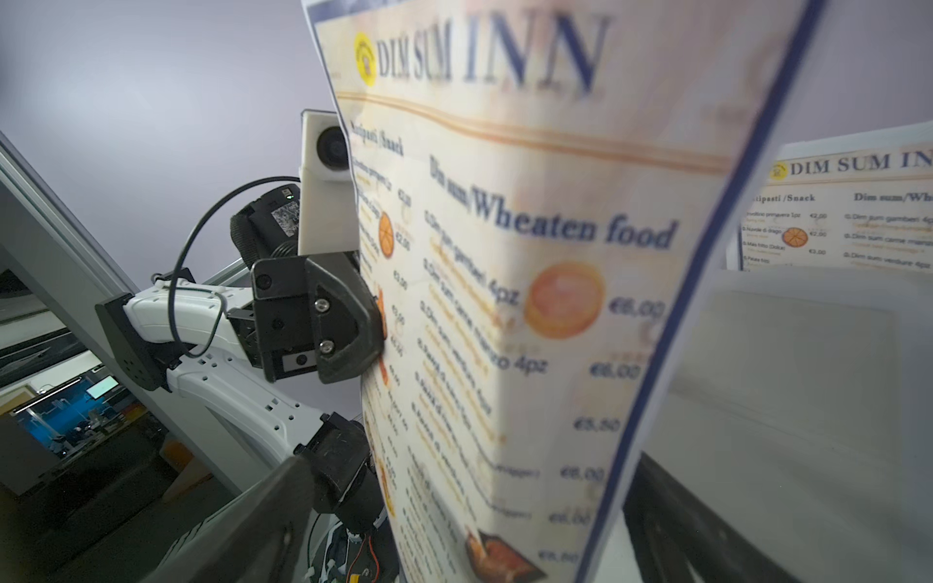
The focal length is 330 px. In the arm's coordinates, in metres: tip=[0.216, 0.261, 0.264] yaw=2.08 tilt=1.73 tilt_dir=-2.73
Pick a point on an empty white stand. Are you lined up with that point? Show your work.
Empty white stand: at (807, 404)
Going straight down, the gripper lands at: (463, 471)
Error right in the picture ≈ 0.129 m
Error up in the picture ≈ 0.049 m
Picture right, in the arm's axes = (cos(yaw), sin(yaw)) = (cos(2.08), sin(2.08)) = (-0.487, 0.873)
Picture up, in the arm's axes = (-sin(yaw), cos(yaw)) = (-0.873, -0.487)
Move = error right × picture right + error up × picture up = 0.129 × (-0.487, 0.873) + 0.049 × (-0.873, -0.487) = (-0.106, 0.089) m
Goal = tip + move = (0.216, 0.261) + (-0.106, 0.089) = (0.110, 0.350) m
Distance to move = √((-0.106)² + 0.089²) = 0.138 m
Lined up (within 0.02 m)? 0.138 ≥ 0.02, so no
